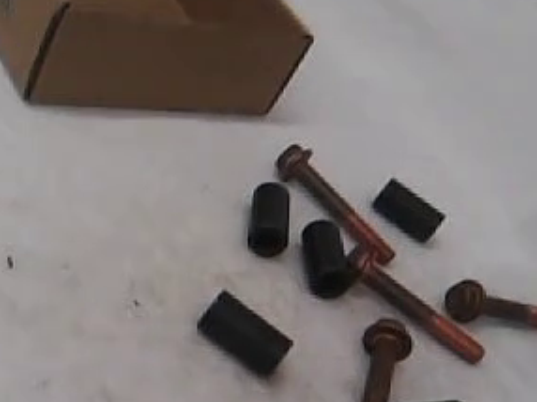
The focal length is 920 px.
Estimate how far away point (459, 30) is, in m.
0.72
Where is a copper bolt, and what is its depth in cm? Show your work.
Position in the image: (293, 160)
Endpoints: (283, 152), (389, 258)
Size in the image = √((389 − 283)² + (258 − 152)²) = 150 px
Actual size ≈ 7.2 cm
Depth = focal length × actual size ÷ size in the image = 920 × 7.2 ÷ 150 = 44.2 cm
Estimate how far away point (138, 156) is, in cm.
41.9
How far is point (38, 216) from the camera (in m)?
0.36
